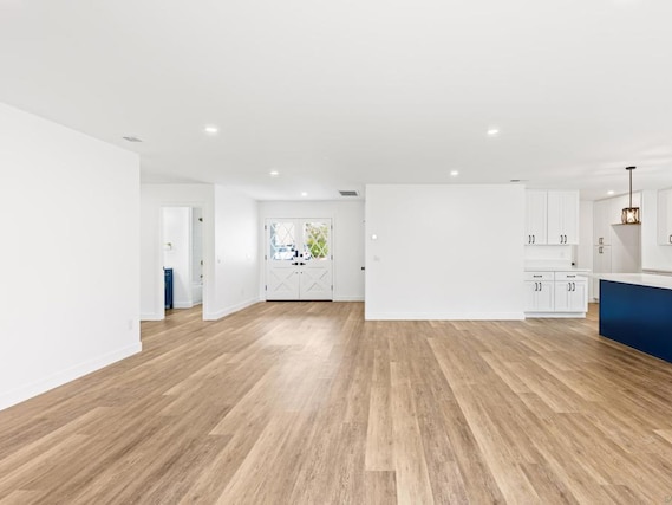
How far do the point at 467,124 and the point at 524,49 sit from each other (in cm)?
138

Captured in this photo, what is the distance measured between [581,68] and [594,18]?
23.6 inches

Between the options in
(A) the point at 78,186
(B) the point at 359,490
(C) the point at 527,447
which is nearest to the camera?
(B) the point at 359,490

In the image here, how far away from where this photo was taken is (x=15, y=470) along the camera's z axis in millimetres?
2356

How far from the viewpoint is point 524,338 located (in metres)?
5.51

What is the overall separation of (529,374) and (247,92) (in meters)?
3.84

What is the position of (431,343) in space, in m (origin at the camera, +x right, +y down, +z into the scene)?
(1.35, 1.28, 5.29)

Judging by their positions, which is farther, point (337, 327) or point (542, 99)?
point (337, 327)

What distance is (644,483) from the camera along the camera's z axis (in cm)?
206

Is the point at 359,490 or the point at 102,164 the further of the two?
the point at 102,164

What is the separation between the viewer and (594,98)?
2.99 metres

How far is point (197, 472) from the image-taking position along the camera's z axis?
2.28 m

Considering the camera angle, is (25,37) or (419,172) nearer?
(25,37)

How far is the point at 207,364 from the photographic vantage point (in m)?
4.39

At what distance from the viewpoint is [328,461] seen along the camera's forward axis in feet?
7.76

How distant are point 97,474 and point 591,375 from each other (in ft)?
14.3

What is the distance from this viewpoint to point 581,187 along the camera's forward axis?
23.6ft

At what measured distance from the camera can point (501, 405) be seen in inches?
124

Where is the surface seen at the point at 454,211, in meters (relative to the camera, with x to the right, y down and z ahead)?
(2.23, -0.78, 7.03)

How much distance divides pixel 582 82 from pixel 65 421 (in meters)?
4.68

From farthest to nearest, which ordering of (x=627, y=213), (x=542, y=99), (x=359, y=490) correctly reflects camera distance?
(x=627, y=213) > (x=542, y=99) > (x=359, y=490)

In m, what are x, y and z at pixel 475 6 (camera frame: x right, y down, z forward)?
(0.71, -1.26, 1.91)

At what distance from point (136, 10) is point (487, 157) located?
4247mm
